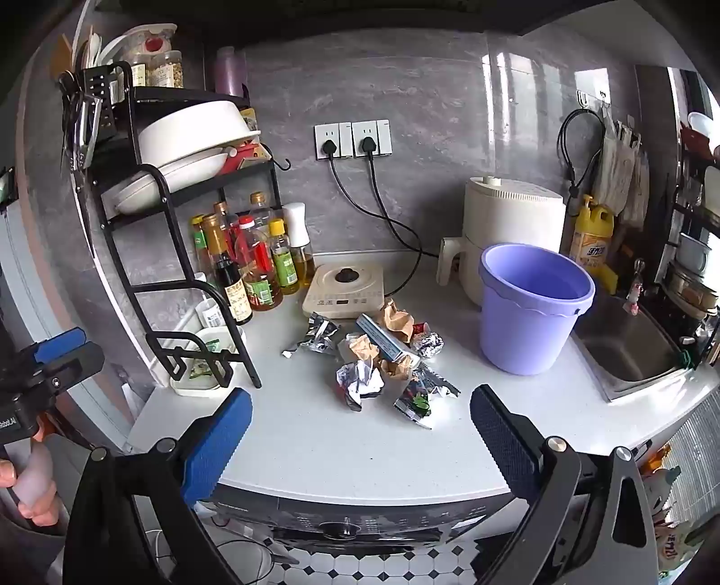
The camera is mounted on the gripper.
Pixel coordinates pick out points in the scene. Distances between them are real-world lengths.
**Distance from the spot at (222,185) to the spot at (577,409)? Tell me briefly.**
It's about 26.5 inches.

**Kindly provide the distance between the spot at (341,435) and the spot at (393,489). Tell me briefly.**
Best guess: 4.2 inches.

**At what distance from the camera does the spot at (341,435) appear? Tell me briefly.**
13.7 inches or so.

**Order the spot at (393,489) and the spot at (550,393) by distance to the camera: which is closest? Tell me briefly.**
Closer: the spot at (393,489)

